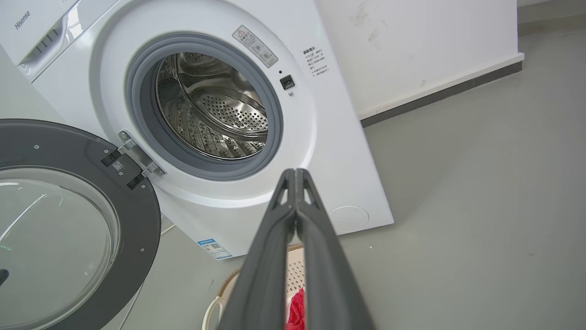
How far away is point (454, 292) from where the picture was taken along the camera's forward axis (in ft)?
1.488

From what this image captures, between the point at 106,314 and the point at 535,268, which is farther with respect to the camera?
the point at 106,314

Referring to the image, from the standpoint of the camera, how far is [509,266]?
0.439 m

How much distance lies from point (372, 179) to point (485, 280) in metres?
0.302

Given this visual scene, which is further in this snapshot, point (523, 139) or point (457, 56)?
point (457, 56)

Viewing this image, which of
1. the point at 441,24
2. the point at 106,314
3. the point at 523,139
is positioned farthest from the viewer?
the point at 441,24

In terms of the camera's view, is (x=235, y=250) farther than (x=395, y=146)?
No

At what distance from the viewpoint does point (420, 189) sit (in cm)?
68.3

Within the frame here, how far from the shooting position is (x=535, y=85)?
0.768 metres

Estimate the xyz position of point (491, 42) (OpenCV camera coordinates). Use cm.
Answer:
(76.9, -46.0, 81.9)

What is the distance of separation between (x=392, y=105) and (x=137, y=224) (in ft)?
3.316

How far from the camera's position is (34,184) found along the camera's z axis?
39.9 centimetres

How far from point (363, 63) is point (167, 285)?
1181mm

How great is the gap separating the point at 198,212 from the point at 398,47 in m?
0.933

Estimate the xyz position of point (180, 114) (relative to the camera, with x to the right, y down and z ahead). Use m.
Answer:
(-0.392, -0.174, 0.803)

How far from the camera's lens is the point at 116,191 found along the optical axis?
0.499 metres

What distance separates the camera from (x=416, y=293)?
0.486 metres

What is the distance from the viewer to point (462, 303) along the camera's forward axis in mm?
435

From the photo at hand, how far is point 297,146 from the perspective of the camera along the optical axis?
505 millimetres

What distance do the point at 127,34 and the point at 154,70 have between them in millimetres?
76

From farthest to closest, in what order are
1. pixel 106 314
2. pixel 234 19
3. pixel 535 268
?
1. pixel 106 314
2. pixel 535 268
3. pixel 234 19

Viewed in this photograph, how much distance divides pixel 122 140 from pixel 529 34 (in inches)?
68.22

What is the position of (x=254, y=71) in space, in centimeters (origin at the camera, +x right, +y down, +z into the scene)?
(-6.6, -17.0, 41.6)
